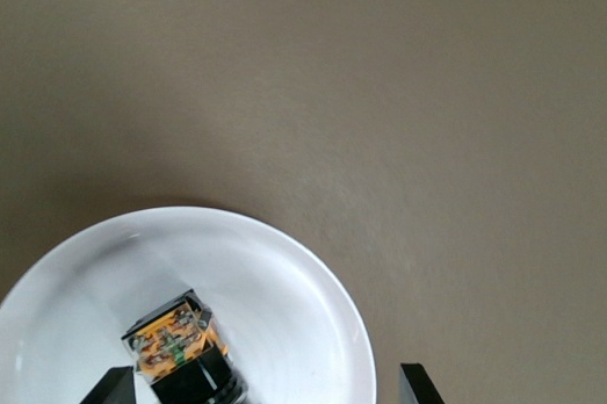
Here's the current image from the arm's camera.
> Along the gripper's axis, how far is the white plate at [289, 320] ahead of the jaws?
6.1 cm
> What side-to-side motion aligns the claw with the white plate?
0.8 cm to the right
